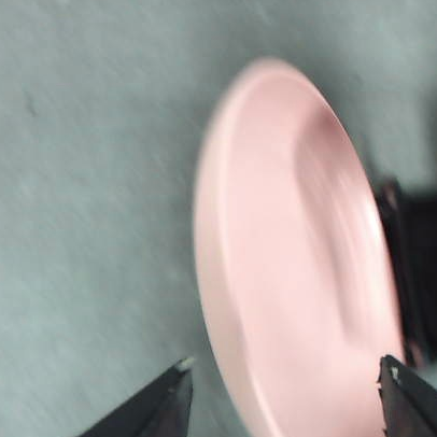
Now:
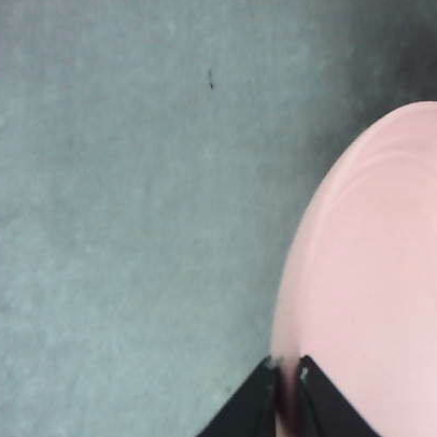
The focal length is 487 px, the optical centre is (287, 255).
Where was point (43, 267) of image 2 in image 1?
out of view
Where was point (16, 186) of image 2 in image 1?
out of view
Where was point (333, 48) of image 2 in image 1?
[172, 74]
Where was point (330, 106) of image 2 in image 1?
[170, 134]
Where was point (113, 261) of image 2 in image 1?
out of view
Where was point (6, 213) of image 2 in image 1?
out of view
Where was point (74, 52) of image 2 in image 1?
out of view
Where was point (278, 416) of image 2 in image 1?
on the gripper
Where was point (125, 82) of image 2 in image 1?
out of view
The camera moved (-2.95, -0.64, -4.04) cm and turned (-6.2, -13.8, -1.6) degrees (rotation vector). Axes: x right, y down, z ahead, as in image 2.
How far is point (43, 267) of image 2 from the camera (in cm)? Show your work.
Same point in image 1: out of view, so can't triangulate
Estimated depth ≈ 41.3 cm
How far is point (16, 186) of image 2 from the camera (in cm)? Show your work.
Same point in image 1: out of view, so can't triangulate
Estimated depth ≈ 42.2 cm
